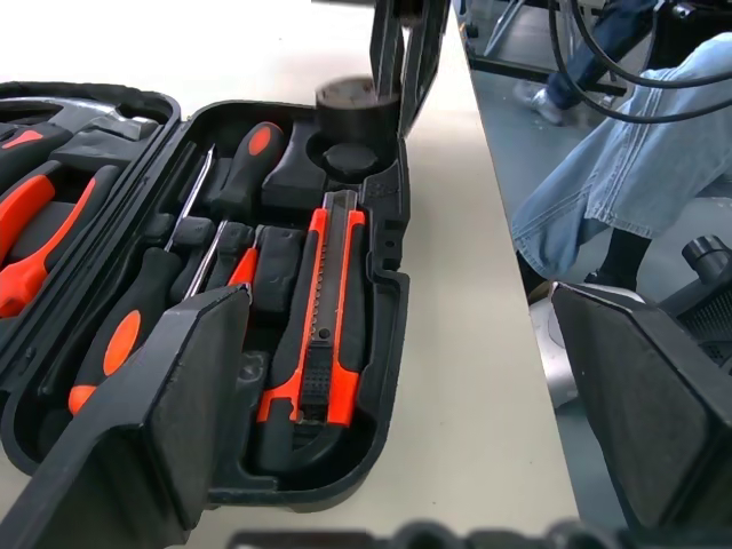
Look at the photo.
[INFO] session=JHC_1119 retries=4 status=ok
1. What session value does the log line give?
The session value is JHC_1119.
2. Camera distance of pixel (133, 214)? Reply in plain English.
From the viewpoint of this photo, pixel (133, 214) is 8.9 inches away.
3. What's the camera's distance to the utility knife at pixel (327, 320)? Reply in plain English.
The photo places the utility knife at pixel (327, 320) at a depth of 7.8 inches.
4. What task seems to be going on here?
The gripper seems to be positioned over the tool case, perhaps to pick up a tool or handle the case.
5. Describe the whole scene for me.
An open black case of orange and black hand tools lies on a pale table, seen from a camera between dark gripper fingers. Past the table's edge on the right, someone in light blue jeans is near some black cables. Another person's leg and shoe show farther back above a grey floor.
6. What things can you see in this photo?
There is an open tool case with orange and black hand tools on a pale table, dark gripper parts, black cables, and people's legs.
